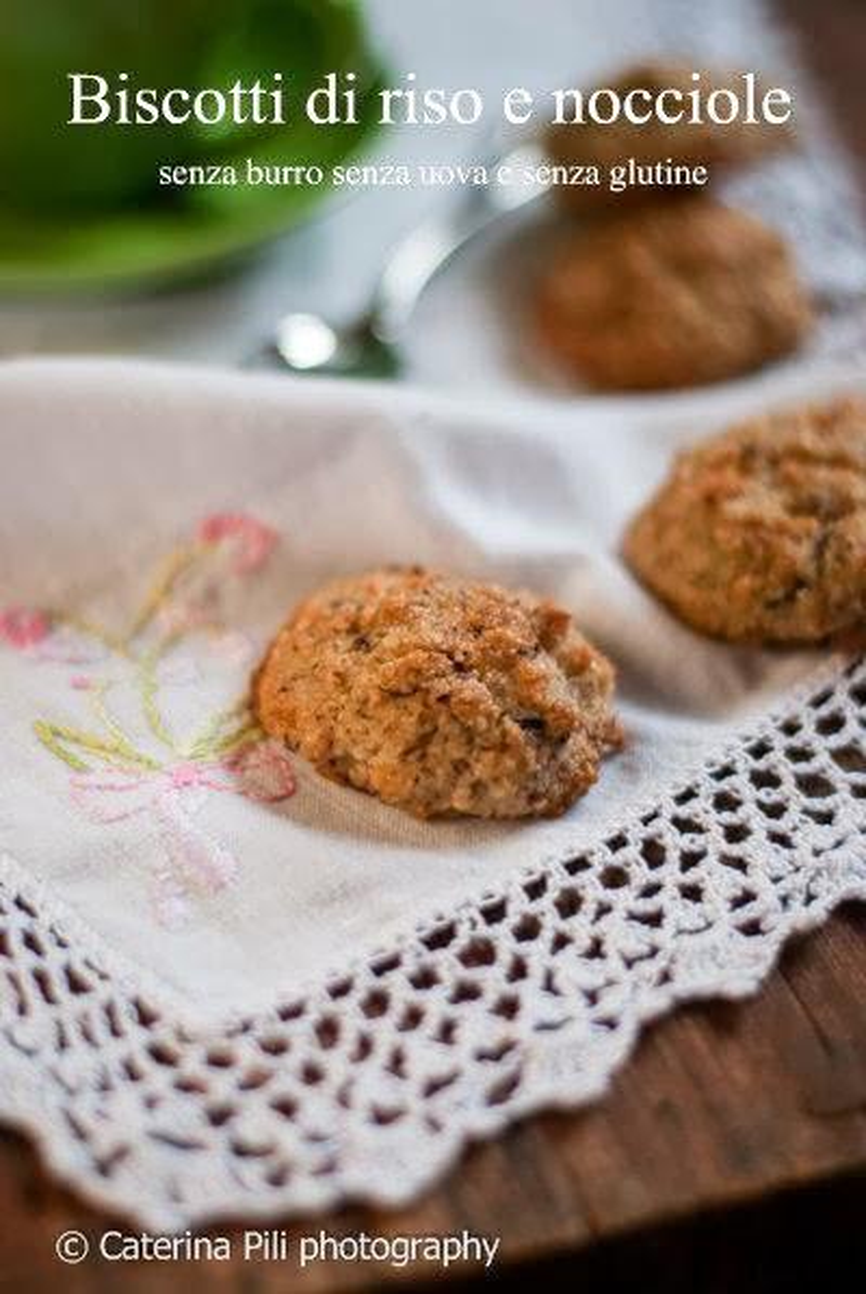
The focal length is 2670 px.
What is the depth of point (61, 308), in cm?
49.1
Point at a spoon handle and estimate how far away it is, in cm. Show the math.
Pixel: (447, 241)
Endpoints: (366, 325), (538, 148)
Size in the image = √((538 − 366)² + (325 − 148)²) = 247 px
True size ≈ 4.7 cm
Distance = focal length × true size / size in the image = 2670 × 4.7 / 247 = 50.8 cm
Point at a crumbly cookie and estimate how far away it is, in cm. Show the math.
Pixel: (442, 693)
Endpoints: (269, 658), (620, 736)
Size in the image = √((620 − 269)² + (736 − 658)²) = 360 px
True size ≈ 5.3 cm
Distance = focal length × true size / size in the image = 2670 × 5.3 / 360 = 39.3 cm
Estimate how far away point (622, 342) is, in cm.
48.8
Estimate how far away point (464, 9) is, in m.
0.59
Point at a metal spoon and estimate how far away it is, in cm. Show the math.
Pixel: (401, 284)
Endpoints: (293, 371), (540, 156)
Size in the image = √((540 − 293)² + (371 − 156)²) = 327 px
True size ≈ 6.1 cm
Distance = focal length × true size / size in the image = 2670 × 6.1 / 327 = 49.8 cm
